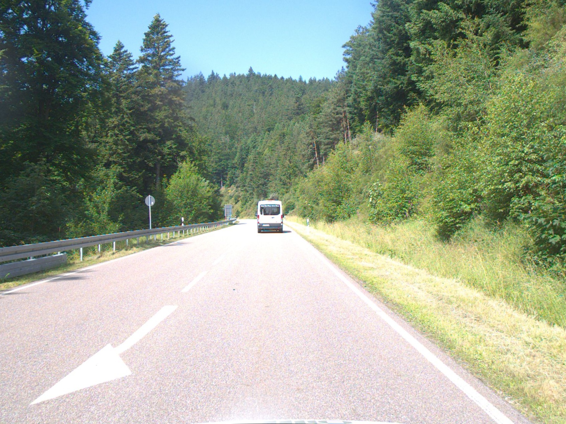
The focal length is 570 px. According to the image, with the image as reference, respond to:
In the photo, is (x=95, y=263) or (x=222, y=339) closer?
(x=222, y=339)

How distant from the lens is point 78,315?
28.6ft

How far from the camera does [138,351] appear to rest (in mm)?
6490

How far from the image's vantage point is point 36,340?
696cm

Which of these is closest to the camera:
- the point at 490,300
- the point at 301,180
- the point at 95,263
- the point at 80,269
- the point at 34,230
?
the point at 490,300

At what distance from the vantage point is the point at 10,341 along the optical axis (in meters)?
6.86

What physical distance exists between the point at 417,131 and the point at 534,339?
26730mm

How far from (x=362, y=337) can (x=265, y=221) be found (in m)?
36.7

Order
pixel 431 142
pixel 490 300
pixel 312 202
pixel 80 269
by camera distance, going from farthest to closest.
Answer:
pixel 312 202 > pixel 431 142 > pixel 80 269 > pixel 490 300

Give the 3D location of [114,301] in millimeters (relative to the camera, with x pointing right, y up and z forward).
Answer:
(-2998, -1511, 10107)

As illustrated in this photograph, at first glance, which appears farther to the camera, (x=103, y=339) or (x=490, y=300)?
(x=490, y=300)

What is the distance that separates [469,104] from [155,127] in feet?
185

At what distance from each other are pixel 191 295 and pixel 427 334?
16.1ft

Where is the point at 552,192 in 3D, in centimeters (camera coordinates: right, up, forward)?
(516, 37, 1101)

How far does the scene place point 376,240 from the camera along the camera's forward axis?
23928 millimetres

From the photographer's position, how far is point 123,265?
57.4 ft

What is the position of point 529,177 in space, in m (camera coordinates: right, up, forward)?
(6.02, 0.81, 14.03)

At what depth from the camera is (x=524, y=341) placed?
691 cm

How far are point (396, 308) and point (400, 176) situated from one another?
19.5 meters

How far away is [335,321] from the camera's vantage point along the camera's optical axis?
8.24 meters

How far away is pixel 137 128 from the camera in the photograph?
74.1m

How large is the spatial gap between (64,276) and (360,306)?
321 inches
